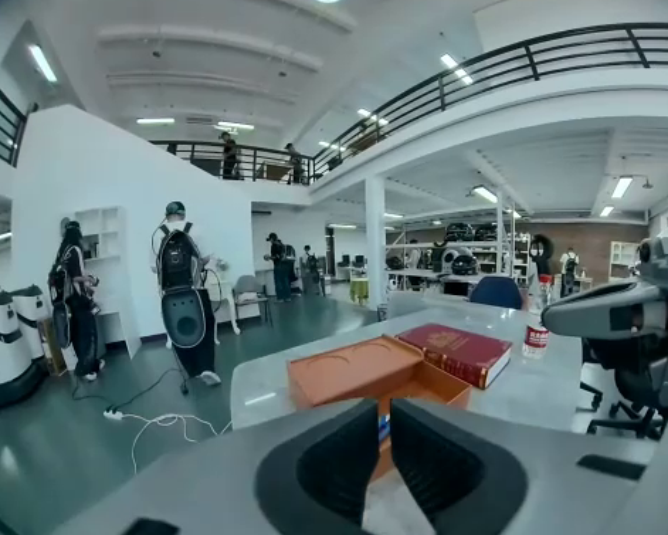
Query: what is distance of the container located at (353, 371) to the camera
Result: around 37 cm
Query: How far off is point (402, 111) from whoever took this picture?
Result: around 311 cm
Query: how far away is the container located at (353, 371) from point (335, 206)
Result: around 570 cm
